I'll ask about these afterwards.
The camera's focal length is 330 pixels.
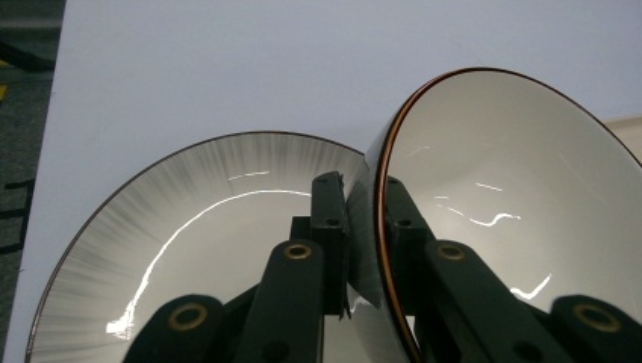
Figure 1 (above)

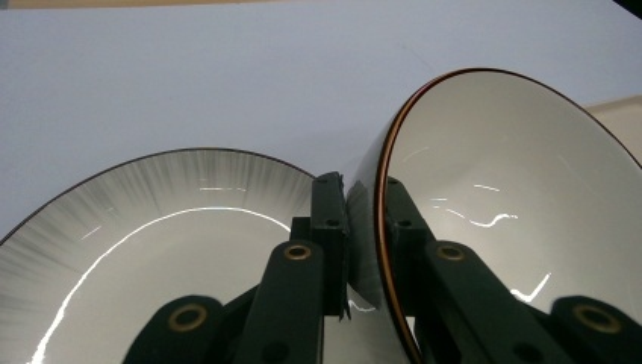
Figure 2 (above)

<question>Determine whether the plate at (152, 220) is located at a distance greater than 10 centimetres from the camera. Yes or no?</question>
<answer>Yes.</answer>
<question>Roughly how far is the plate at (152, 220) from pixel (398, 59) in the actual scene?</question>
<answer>About 26.6 centimetres.</answer>
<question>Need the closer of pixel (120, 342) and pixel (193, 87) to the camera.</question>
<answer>Pixel (120, 342).</answer>
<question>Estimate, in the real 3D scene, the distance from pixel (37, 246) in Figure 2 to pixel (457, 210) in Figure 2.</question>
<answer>About 18.9 centimetres.</answer>
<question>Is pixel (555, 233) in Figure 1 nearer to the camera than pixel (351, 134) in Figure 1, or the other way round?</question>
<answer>Pixel (555, 233) in Figure 1.</answer>
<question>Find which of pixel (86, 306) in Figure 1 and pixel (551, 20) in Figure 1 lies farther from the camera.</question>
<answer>Pixel (551, 20) in Figure 1.</answer>
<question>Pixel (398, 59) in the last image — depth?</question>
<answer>About 32.6 centimetres.</answer>
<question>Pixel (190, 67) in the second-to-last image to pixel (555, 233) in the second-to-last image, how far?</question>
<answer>About 25.4 centimetres.</answer>
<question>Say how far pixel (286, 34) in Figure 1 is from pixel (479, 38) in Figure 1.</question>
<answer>About 20.7 centimetres.</answer>
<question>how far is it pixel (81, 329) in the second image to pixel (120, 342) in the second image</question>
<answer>About 1.8 centimetres.</answer>
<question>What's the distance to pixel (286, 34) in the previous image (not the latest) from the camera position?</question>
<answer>About 29.8 centimetres.</answer>
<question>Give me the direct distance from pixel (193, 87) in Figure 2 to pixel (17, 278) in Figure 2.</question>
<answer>About 16.6 centimetres.</answer>
